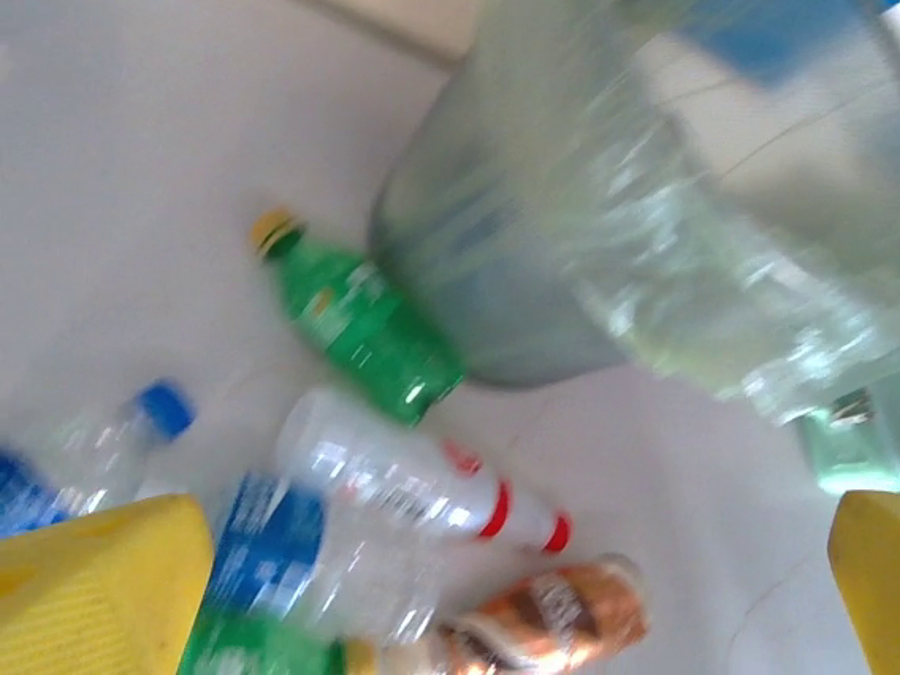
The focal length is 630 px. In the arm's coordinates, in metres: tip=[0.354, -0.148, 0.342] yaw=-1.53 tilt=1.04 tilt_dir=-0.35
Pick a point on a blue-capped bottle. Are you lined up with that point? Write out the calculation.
Blue-capped bottle: pixel (72, 468)
Where the gripper would land if it went straight down: (199, 589)
Offset right in the picture ≈ -0.070 m
Offset up in the picture ≈ 0.048 m
Picture right, in the arm's axes = (cos(yaw), sin(yaw)) = (cos(-1.53), sin(-1.53)) = (0.041, -0.999)
Picture up, in the arm's axes = (-sin(yaw), cos(yaw)) = (0.999, 0.041)
Move = offset right × picture right + offset up × picture up = -0.070 × (0.041, -0.999) + 0.048 × (0.999, 0.041) = (0.045, 0.072) m
New position = tip + move = (0.354, -0.148) + (0.045, 0.072) = (0.399, -0.076) m
Length of the move = √(0.045² + 0.072²) = 0.085 m
Lined up (within 0.02 m)? 0.085 ≥ 0.02, so no
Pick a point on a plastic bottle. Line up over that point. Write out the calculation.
Plastic bottle: pixel (434, 488)
Where the gripper would land if it went straight down: (199, 589)
Offset right in the picture ≈ 0.109 m
Offset up in the picture ≈ 0.054 m
Picture right, in the arm's axes = (cos(yaw), sin(yaw)) = (cos(-1.53), sin(-1.53)) = (0.041, -0.999)
Picture up, in the arm's axes = (-sin(yaw), cos(yaw)) = (0.999, 0.041)
Move = offset right × picture right + offset up × picture up = 0.109 × (0.041, -0.999) + 0.054 × (0.999, 0.041) = (0.058, -0.107) m
New position = tip + move = (0.354, -0.148) + (0.058, -0.107) = (0.412, -0.255) m
Length of the move = √(0.058² + (-0.107)²) = 0.122 m
Lined up to begin with (within 0.02 m)? 0.122 ≥ 0.02, so no
